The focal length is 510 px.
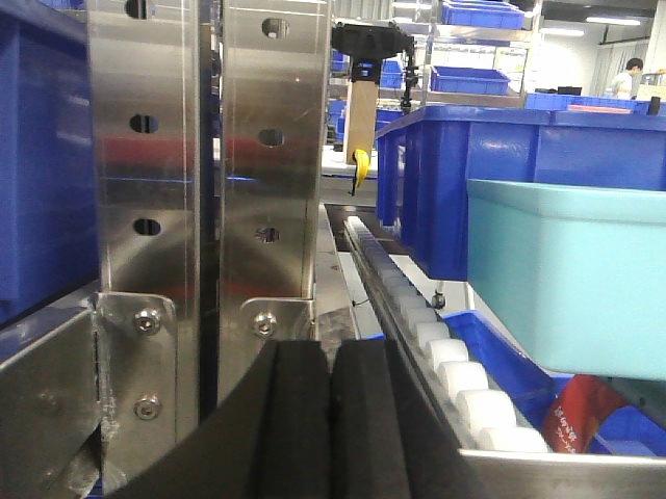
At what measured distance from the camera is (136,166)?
0.250 m

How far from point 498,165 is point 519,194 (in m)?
0.165

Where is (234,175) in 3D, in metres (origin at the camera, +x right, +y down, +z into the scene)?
(-0.040, -0.024, 0.252)

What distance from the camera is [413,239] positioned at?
0.602 m

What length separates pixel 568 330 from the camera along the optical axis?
285 millimetres

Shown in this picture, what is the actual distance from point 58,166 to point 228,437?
24.7 centimetres

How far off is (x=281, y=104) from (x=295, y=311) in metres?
0.108

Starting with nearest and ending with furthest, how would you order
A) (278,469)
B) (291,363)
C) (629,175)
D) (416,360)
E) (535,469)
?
(278,469)
(291,363)
(535,469)
(416,360)
(629,175)

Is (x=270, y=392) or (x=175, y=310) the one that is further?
(x=175, y=310)

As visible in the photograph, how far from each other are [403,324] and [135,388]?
0.247 m

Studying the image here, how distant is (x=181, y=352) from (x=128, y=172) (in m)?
0.098

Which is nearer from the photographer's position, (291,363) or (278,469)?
(278,469)

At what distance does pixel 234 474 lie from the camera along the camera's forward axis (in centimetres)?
7.2

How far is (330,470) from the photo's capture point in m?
0.079

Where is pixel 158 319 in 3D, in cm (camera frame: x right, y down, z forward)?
(-8.2, 4.9, 26.9)

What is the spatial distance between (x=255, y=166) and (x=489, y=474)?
176 mm

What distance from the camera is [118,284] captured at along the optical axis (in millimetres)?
269

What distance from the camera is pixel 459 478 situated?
75 mm

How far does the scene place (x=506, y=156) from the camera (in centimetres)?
48.4

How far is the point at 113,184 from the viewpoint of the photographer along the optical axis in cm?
25.5

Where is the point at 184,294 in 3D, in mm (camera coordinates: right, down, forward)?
(-67, 36, 264)

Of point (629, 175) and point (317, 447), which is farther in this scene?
point (629, 175)

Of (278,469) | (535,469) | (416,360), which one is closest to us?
(278,469)
